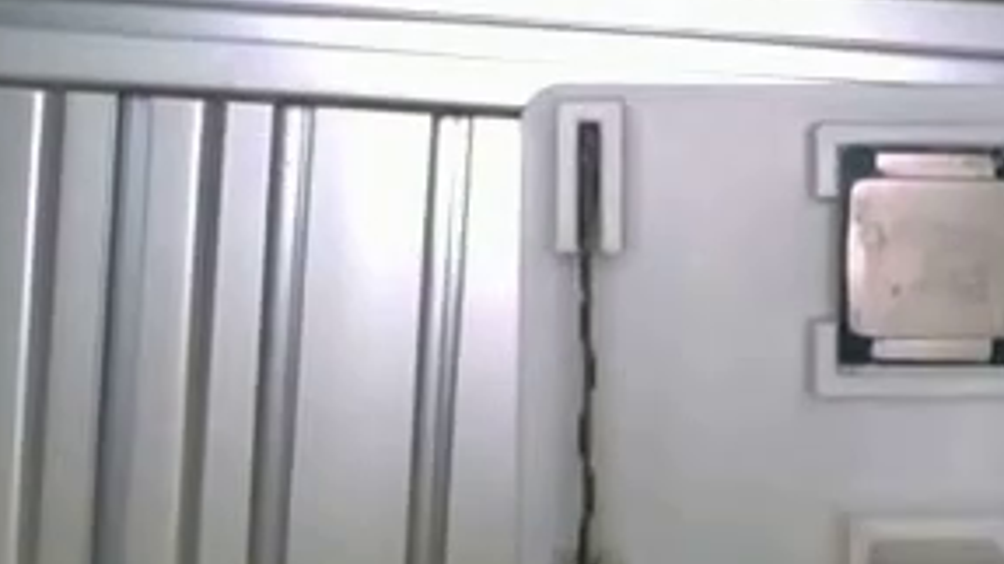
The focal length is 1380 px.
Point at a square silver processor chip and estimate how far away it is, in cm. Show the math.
Location: (932, 218)
Edges: (932, 152), (932, 362)
Size in the image = 362 − 152 = 210 px
Actual size ≈ 5.0 cm
Distance = focal length × actual size / size in the image = 1380 × 5.0 / 210 = 32.9 cm
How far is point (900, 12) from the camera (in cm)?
34.9
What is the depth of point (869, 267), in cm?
32.7
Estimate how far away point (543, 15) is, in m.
0.348
